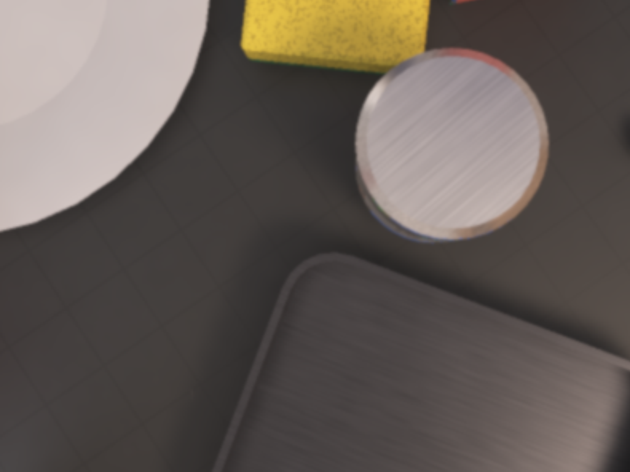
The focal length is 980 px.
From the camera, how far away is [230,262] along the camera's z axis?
484mm

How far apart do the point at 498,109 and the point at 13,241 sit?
9.99 inches

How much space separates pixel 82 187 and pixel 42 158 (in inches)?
0.99

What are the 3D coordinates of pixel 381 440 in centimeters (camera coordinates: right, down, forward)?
(3.2, 9.8, 47.6)

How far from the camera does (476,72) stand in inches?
14.59

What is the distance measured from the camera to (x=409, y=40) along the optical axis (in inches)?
17.81

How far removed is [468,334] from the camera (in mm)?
475

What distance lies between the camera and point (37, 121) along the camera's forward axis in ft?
1.58

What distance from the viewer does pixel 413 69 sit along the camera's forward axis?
372 mm

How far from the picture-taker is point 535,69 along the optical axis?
47.9 centimetres

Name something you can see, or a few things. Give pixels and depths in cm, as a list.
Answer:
- can (450,145): 37.0 cm
- sponge (335,5): 45.4 cm
- plate (2,5): 48.7 cm

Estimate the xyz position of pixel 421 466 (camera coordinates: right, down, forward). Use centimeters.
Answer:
(5.1, 11.0, 47.5)

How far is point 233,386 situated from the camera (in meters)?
0.48
